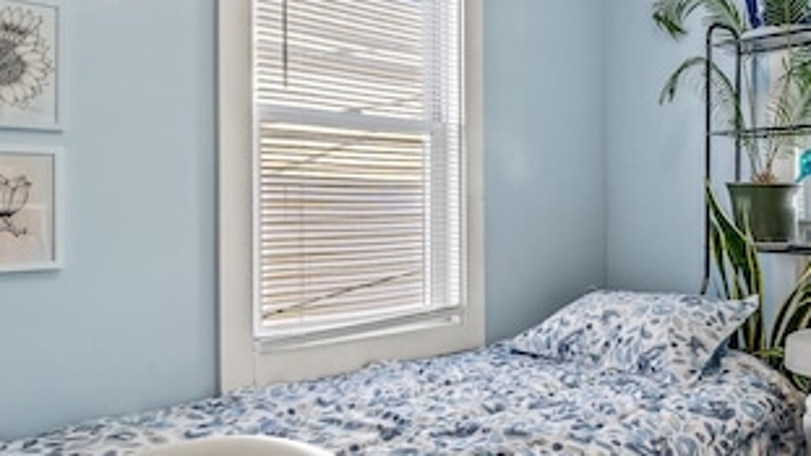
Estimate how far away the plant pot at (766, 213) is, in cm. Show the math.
Opposite edges: (727, 189), (798, 189)
Physical size ≈ 24.5 cm
Apparent size = 798 - 727 = 71 px
Focal length ≈ 730 px
Depth = focal length * physical size / apparent size = 730 * 24.5 / 71 = 251.9 cm
